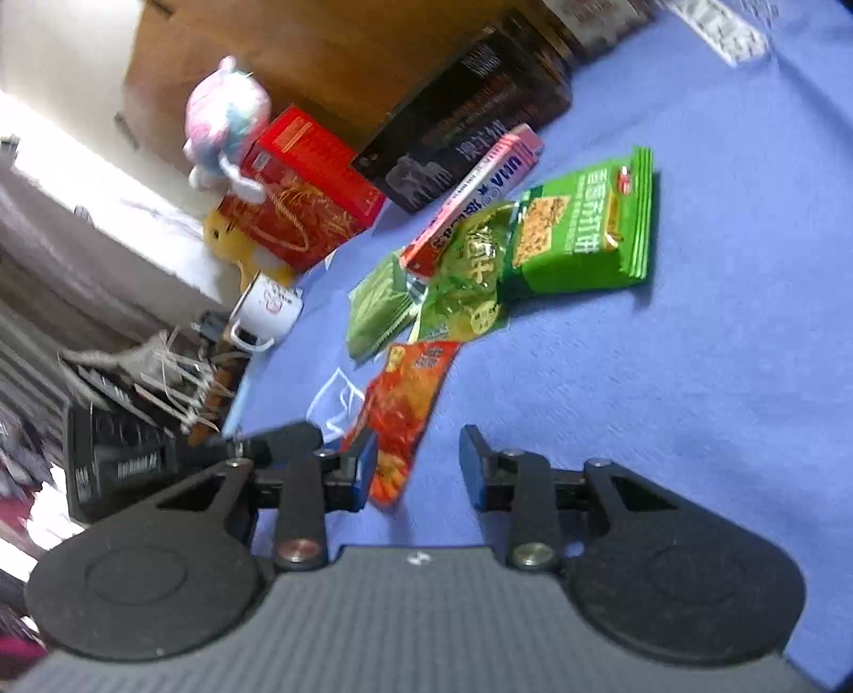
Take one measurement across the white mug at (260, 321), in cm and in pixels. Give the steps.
Real size ≈ 10.8 cm
Edges: (244, 350), (281, 285)
Size in pixels = √((281 − 244)² + (350 − 285)²) = 75 px
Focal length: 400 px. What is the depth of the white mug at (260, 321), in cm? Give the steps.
Depth = focal length × real size / size in pixels = 400 × 10.8 / 75 = 57.6 cm
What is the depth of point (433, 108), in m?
0.255
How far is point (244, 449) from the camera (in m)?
0.173
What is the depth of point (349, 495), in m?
0.092
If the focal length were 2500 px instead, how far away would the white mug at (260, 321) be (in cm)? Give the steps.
Depth = focal length × real size / size in pixels = 2500 × 10.8 / 75 = 360.0 cm
